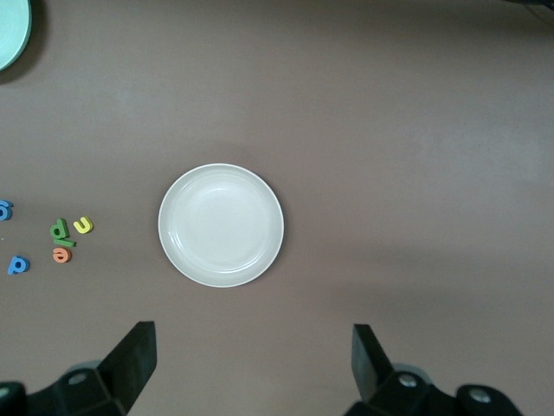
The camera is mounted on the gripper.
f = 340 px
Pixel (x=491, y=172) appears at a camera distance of 53.9 cm.
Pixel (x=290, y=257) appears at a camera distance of 56.0 cm.
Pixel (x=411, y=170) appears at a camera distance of 54.0 cm.
